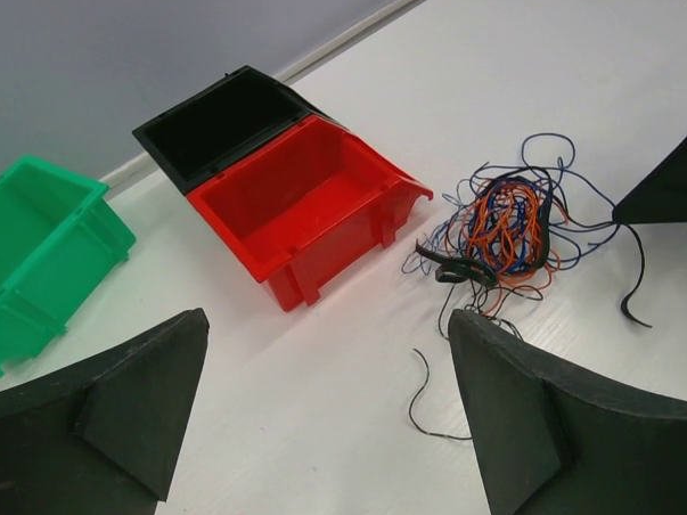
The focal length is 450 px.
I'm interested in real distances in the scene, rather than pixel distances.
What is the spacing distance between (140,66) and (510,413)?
0.531 m

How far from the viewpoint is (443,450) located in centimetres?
31.3

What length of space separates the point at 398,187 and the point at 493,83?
0.256m

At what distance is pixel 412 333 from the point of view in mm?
366

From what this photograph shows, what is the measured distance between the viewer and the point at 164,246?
456 mm

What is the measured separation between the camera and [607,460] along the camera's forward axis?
0.060 meters

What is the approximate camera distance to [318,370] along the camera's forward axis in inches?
14.16

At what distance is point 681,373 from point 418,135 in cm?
32.5

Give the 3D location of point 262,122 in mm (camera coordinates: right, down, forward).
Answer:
(-94, -157, 524)

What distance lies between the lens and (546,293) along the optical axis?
369 mm

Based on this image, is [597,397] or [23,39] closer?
[597,397]

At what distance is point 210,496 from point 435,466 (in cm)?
16.4

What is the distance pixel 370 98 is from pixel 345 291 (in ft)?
0.871

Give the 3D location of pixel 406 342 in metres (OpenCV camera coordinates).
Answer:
(0.051, 0.069, 0.363)

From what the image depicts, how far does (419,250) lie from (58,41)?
395mm

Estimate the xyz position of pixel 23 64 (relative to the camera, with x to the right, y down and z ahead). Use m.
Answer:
(-0.300, -0.181, 0.420)

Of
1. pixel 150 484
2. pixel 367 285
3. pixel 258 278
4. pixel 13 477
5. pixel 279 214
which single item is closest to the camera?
pixel 13 477

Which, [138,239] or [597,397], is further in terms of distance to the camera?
[138,239]

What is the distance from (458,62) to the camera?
0.556 m

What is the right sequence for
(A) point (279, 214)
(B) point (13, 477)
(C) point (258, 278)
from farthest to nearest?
1. (A) point (279, 214)
2. (C) point (258, 278)
3. (B) point (13, 477)

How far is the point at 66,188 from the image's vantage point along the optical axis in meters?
0.428

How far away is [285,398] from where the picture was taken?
1.153 ft

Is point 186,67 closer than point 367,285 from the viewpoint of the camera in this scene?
No
